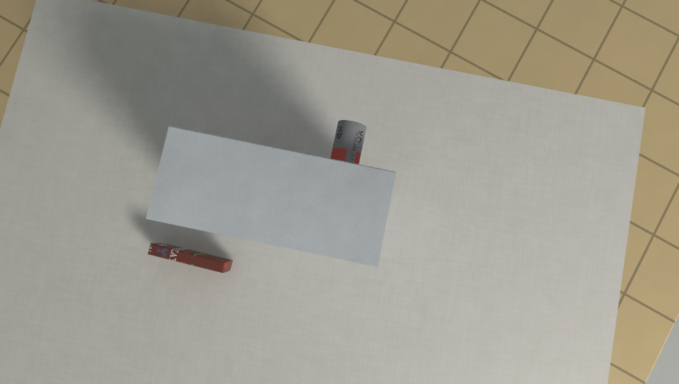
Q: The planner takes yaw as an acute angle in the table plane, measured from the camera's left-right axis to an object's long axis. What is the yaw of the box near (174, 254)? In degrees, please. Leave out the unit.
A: 14
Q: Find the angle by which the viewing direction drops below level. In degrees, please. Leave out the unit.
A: 84
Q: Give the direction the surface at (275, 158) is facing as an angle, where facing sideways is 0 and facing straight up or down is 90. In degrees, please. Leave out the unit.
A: 90
